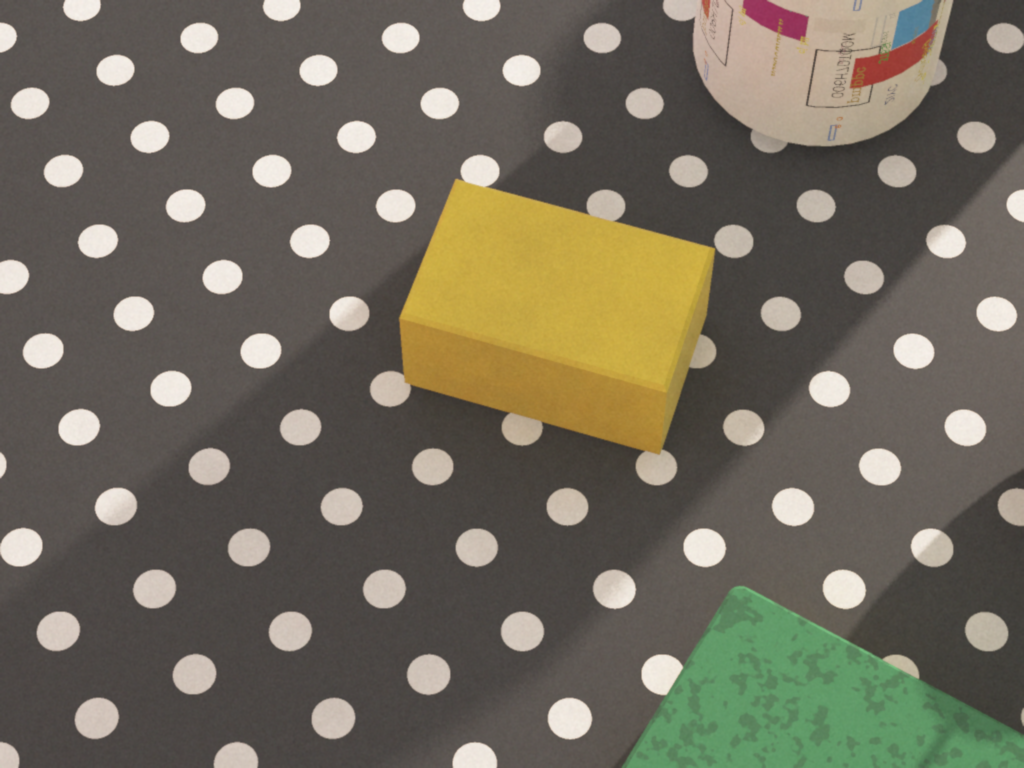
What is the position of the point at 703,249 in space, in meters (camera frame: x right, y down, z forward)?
(0.046, -0.033, 0.585)

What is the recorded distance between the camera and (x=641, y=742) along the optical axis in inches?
20.84

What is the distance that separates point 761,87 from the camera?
620mm

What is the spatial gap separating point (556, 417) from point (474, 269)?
43 millimetres

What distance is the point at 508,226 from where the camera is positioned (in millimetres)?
588

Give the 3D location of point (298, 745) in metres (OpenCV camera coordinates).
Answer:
(-0.049, 0.083, 0.558)

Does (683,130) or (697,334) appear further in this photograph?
(683,130)

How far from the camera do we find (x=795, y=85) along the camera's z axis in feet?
2.01

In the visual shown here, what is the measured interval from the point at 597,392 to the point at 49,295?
14.7cm

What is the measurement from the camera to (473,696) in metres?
0.56

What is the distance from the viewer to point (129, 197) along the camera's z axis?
63.3 cm

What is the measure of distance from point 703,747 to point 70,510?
168 mm

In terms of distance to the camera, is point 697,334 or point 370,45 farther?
point 370,45

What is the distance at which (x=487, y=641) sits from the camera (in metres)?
0.57

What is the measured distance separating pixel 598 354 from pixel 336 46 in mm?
139

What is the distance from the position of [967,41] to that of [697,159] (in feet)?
0.28

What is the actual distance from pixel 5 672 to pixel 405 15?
214 millimetres

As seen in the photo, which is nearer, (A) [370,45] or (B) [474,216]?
(B) [474,216]

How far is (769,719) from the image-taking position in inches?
20.95

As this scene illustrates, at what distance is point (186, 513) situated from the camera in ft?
1.93

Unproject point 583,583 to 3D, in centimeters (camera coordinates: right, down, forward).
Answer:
(1.7, 4.8, 57.8)
